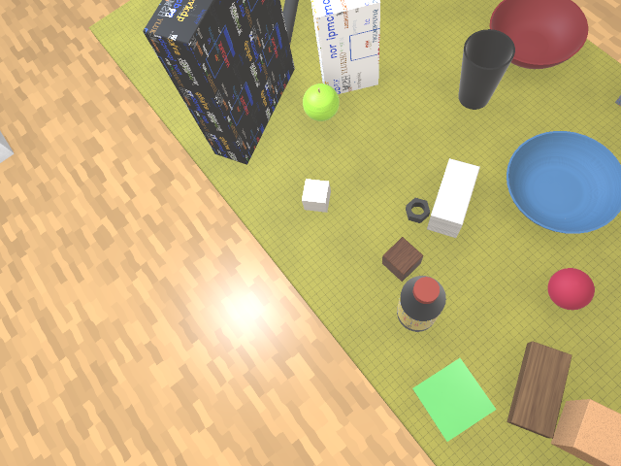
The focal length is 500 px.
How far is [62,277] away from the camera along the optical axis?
1632 millimetres

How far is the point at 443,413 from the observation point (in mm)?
666

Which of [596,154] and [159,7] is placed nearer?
[159,7]

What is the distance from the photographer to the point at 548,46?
0.84 metres

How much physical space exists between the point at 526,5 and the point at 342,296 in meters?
0.59

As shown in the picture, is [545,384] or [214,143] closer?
[545,384]

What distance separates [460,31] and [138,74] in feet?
1.93

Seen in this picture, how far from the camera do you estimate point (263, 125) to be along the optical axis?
2.759 feet

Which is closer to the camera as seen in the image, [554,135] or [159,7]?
[159,7]

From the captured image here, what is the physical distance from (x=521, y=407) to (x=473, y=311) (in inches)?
5.45

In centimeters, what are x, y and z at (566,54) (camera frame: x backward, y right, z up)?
(-81.1, 41.5, 28.9)

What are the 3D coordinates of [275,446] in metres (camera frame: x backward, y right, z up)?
(-1.383, -0.098, -0.590)

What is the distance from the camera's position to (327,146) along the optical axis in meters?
0.83

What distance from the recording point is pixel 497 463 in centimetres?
64.1

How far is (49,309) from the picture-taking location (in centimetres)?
159.8

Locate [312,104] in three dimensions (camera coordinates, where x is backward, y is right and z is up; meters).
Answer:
(-0.801, 0.004, 0.206)

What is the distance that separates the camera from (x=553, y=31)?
846 millimetres

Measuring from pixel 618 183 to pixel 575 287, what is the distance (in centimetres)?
18.5

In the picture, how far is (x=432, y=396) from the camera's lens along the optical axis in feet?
2.21

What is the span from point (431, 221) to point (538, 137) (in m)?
0.21

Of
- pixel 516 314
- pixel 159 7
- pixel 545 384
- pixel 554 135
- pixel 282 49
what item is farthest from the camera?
pixel 282 49

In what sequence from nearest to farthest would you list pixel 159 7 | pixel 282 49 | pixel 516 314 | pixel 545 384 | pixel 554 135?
pixel 159 7
pixel 545 384
pixel 516 314
pixel 554 135
pixel 282 49

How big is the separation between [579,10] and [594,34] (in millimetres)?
1116
